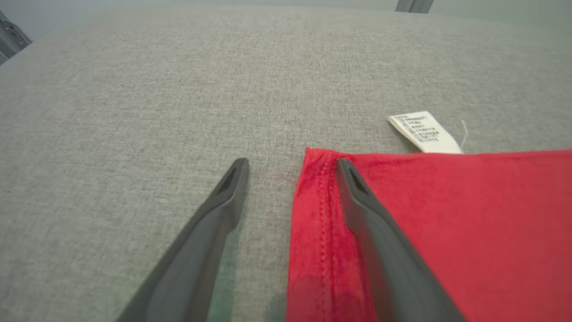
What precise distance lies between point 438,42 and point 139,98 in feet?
0.74

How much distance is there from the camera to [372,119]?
12.3cm

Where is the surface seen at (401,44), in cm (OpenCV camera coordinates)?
(8.8, -8.4, 16.8)

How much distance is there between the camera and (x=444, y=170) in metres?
0.10

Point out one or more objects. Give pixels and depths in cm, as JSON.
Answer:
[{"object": "red garment", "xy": [469, 224], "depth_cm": 8.9}]

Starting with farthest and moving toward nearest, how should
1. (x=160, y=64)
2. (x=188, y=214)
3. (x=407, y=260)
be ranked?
(x=160, y=64) → (x=188, y=214) → (x=407, y=260)

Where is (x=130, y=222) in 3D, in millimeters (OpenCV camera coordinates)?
(-68, 30, 92)

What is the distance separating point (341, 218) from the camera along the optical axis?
92 millimetres

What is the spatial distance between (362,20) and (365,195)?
0.584 ft

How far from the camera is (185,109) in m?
0.13

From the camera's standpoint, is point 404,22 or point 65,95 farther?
point 404,22

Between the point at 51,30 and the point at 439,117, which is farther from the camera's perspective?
the point at 51,30

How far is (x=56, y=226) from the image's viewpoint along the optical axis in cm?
9.1

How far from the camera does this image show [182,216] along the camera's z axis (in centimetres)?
9.3

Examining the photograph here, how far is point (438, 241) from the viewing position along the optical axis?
8.6 cm

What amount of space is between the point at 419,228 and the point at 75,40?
30.5cm

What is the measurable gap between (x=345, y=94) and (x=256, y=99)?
55 millimetres

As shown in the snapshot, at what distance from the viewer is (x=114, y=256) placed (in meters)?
0.08
